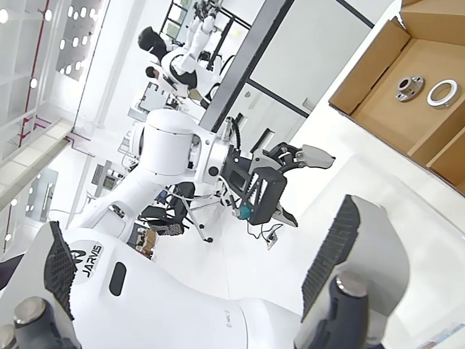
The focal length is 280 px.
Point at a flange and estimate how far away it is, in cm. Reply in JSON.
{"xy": [408, 87], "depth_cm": 51.0}
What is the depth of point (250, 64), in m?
0.94
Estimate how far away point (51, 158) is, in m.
5.14
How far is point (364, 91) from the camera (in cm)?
63.7
